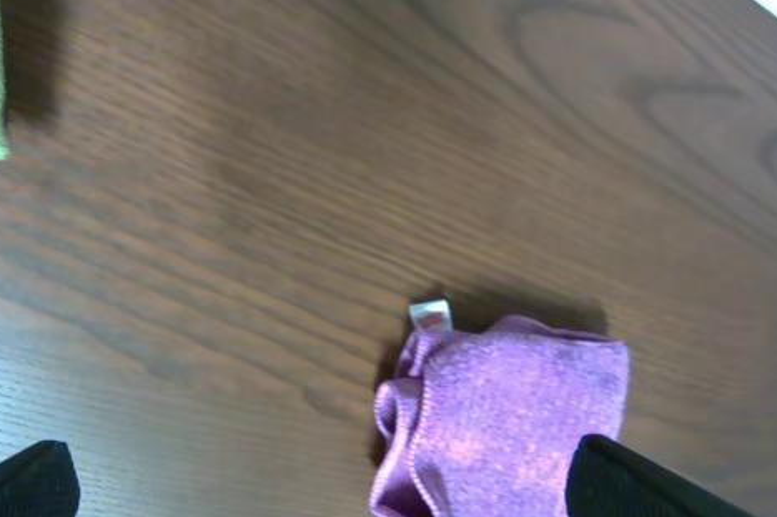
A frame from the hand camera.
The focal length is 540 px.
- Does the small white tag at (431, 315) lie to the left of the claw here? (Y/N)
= N
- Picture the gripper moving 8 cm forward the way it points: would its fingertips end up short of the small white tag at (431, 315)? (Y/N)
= Y
